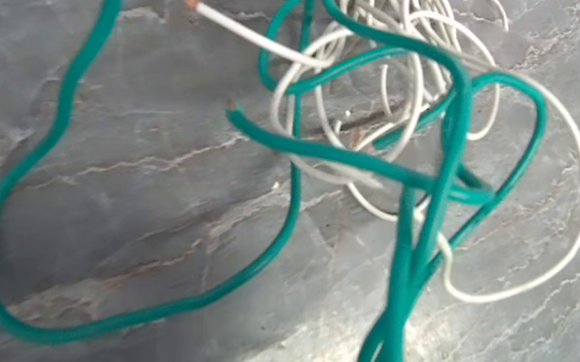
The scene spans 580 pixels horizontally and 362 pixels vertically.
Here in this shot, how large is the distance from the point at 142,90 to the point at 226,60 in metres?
0.03

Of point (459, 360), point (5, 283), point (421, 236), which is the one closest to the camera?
point (421, 236)

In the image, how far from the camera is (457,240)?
16.6cm

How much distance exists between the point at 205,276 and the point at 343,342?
0.05 metres

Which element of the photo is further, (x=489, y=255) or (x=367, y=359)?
(x=489, y=255)

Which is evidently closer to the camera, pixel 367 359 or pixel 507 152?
pixel 367 359

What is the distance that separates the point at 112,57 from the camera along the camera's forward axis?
0.14 metres

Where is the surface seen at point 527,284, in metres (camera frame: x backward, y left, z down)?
(-0.178, -0.094, 0.038)

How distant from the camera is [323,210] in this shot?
0.15 m

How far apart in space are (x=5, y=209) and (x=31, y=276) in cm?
1.7

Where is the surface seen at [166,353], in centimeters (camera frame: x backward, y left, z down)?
(-14.0, 3.2, 4.3)

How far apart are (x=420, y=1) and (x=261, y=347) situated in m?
0.12

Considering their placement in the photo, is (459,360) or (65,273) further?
(459,360)

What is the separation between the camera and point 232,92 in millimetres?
147

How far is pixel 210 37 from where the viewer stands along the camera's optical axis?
146mm

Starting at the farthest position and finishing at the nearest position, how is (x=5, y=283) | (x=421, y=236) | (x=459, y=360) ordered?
(x=459, y=360)
(x=5, y=283)
(x=421, y=236)

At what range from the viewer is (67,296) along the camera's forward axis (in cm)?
13.3

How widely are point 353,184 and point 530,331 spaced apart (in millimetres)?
92

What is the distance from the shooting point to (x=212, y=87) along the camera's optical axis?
0.477 feet

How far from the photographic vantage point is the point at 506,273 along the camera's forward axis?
0.576 feet

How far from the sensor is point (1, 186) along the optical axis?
0.425 ft

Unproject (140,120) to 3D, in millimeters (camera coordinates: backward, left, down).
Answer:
(-139, 41, -17)

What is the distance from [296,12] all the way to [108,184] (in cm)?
7.5
